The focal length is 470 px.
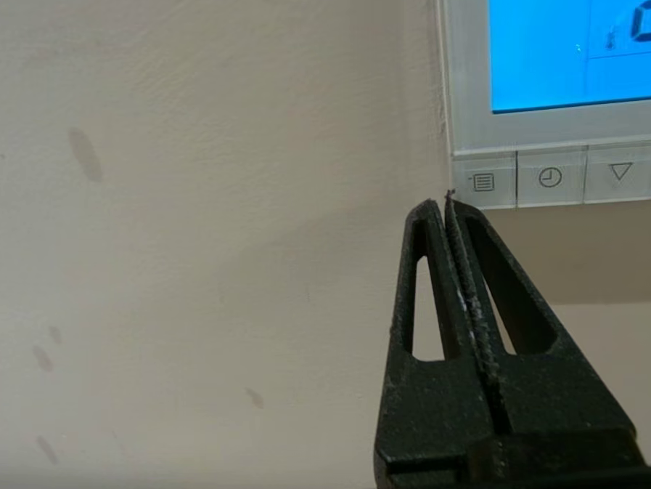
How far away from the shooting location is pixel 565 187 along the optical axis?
0.102 m

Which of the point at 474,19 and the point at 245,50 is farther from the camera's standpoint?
the point at 245,50

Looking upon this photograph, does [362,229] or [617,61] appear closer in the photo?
[617,61]

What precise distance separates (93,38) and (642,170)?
0.465ft

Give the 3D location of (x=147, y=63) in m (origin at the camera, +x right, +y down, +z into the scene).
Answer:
(-0.047, -0.048, 0.131)

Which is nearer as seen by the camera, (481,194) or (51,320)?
(481,194)

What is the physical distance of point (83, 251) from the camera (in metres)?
0.170

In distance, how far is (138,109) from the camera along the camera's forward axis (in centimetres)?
13.9

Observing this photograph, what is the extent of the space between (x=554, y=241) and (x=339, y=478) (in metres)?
0.138

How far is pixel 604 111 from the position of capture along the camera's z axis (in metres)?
0.093

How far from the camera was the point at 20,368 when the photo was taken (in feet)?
0.687

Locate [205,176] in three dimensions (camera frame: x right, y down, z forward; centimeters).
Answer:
(-3.5, -2.0, 14.4)

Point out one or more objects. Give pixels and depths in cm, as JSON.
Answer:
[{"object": "menu button", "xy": [483, 182], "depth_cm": 10.8}, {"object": "lit blue screen", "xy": [648, 45], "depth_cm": 8.5}]

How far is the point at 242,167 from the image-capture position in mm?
139

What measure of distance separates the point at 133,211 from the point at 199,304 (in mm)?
38

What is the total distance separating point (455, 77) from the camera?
0.322ft

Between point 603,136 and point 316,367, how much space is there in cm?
12.0

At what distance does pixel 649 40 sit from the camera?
0.084m
